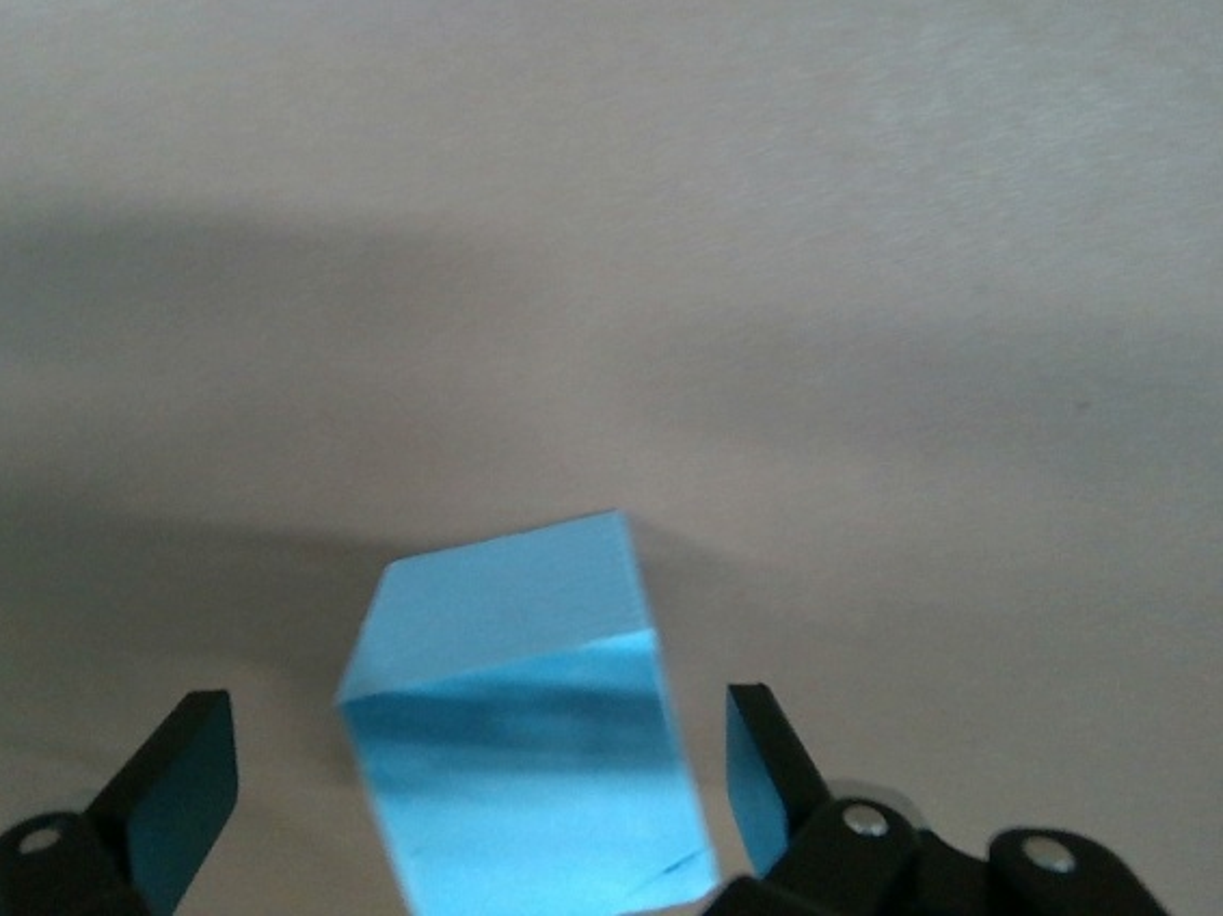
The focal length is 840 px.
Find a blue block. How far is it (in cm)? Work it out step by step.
Position in the image: (504, 705)
Opposite edges: (367, 777), (665, 699)
Apparent span = √((665 − 367)² + (777 − 699)²) = 308 px
Physical span ≈ 5.7 cm
Depth = focal length × physical span / apparent span = 840 × 5.7 / 308 = 15.5 cm
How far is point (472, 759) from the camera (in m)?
0.15
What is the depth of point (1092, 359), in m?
0.19
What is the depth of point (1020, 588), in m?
0.20
